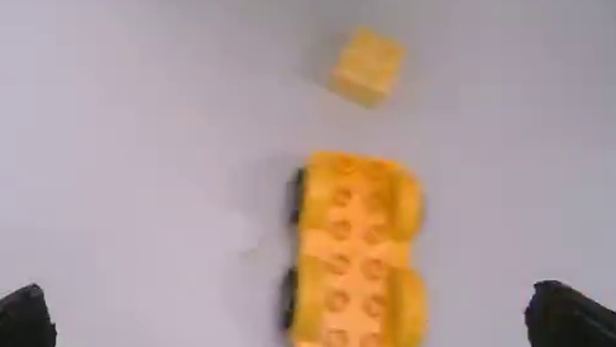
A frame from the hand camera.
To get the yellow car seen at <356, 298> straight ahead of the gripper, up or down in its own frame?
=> Down.
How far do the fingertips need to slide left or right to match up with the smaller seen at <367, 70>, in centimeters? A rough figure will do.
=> 4 centimeters to the right.
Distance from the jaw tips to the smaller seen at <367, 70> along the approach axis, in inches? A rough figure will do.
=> 8 inches.
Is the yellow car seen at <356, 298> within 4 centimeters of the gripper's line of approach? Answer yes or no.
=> No.
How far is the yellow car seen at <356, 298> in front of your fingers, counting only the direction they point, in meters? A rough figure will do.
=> 0.09 meters.
